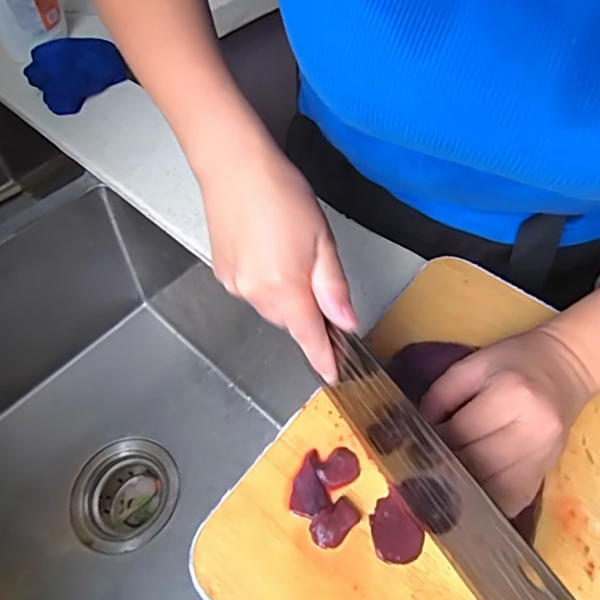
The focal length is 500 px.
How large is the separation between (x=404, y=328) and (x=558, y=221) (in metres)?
0.14

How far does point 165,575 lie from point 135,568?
3.0 cm

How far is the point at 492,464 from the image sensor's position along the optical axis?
275mm

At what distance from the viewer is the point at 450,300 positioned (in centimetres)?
39.1

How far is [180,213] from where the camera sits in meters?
0.46

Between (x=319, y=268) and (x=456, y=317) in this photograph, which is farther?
(x=456, y=317)

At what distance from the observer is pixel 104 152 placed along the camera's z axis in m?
0.52

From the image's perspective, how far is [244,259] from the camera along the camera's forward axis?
273 mm

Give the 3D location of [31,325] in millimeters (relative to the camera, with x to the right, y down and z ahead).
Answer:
(-303, 26, 572)

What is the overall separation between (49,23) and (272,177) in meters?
0.54

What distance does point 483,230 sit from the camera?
1.281 feet

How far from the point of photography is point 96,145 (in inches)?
20.68

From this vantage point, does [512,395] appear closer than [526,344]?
Yes

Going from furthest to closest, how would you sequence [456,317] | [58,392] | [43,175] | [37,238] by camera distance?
[43,175]
[58,392]
[37,238]
[456,317]

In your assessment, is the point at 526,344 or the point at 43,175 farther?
the point at 43,175

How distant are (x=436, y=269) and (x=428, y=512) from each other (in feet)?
0.60

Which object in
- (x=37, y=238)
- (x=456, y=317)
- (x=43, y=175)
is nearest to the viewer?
(x=456, y=317)

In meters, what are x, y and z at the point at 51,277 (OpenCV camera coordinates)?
(-0.280, -0.027, 0.568)

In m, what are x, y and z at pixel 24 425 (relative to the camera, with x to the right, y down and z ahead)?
(-0.317, 0.141, 0.593)

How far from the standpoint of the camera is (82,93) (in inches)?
21.73

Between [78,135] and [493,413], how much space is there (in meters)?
0.49

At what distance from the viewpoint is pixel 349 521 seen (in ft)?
0.99

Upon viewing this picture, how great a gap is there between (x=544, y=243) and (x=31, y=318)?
1.722 feet
